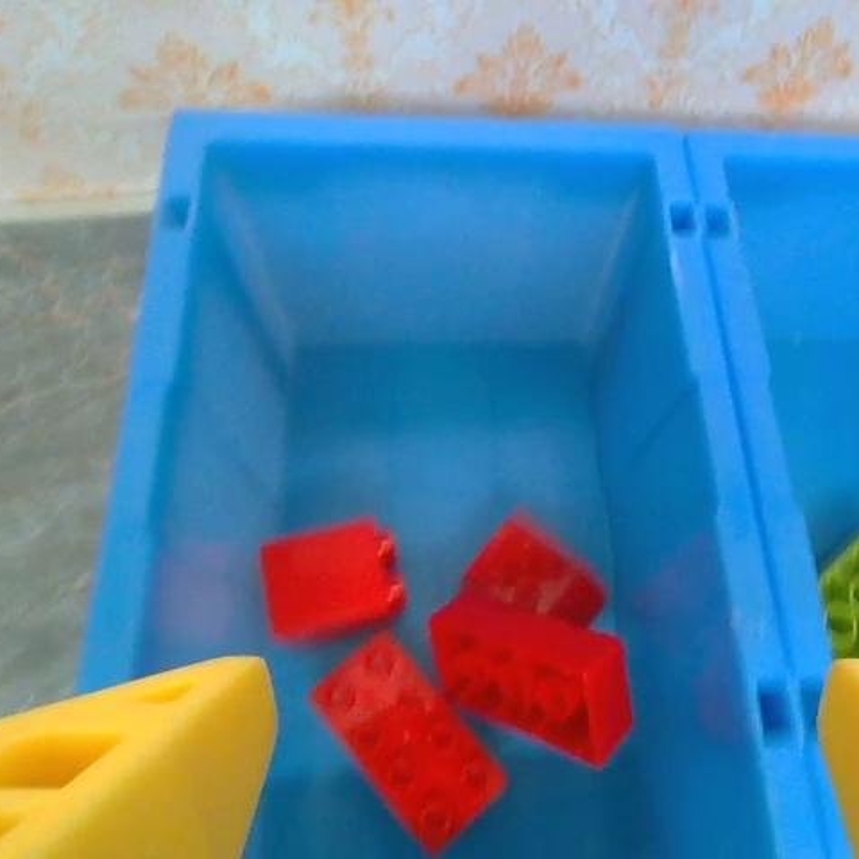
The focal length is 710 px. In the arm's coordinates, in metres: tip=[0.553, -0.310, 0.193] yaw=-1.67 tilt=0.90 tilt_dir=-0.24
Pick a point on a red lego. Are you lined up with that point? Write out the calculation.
Red lego: pixel (435, 777)
Spot straight below the gripper: (473, 731)
Offset right in the image ≈ -0.012 m
Offset up in the image ≈ -0.013 m
Image right, in the arm's axes = (cos(yaw), sin(yaw)) = (cos(-1.67), sin(-1.67)) = (-0.099, -0.995)
Image up, in the arm's axes = (-sin(yaw), cos(yaw)) = (0.995, -0.099)
Move = offset right × image right + offset up × image up = -0.012 × (-0.099, -0.995) + (-0.013) × (0.995, -0.099) = (-0.012, 0.013) m
New position = tip + move = (0.553, -0.310) + (-0.012, 0.013) = (0.541, -0.297) m
Length of the move = √((-0.012)² + 0.013²) = 0.018 m
Lined up (within 0.02 m)? 0.018 < 0.02, so yes
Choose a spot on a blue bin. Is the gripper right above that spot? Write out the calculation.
Blue bin: pixel (432, 330)
Spot straight below the gripper: (473, 731)
Offset right in the image ≈ -0.022 m
Offset up in the image ≈ 0.154 m
Image right, in the arm's axes = (cos(yaw), sin(yaw)) = (cos(-1.67), sin(-1.67)) = (-0.099, -0.995)
Image up, in the arm's axes = (-sin(yaw), cos(yaw)) = (0.995, -0.099)
Move = offset right × image right + offset up × image up = -0.022 × (-0.099, -0.995) + 0.154 × (0.995, -0.099) = (0.155, 0.007) m
New position = tip + move = (0.553, -0.310) + (0.155, 0.007) = (0.708, -0.303) m
Length of the move = √(0.155² + 0.007²) = 0.155 m
Lined up (within 0.02 m)? 0.155 ≥ 0.02, so no
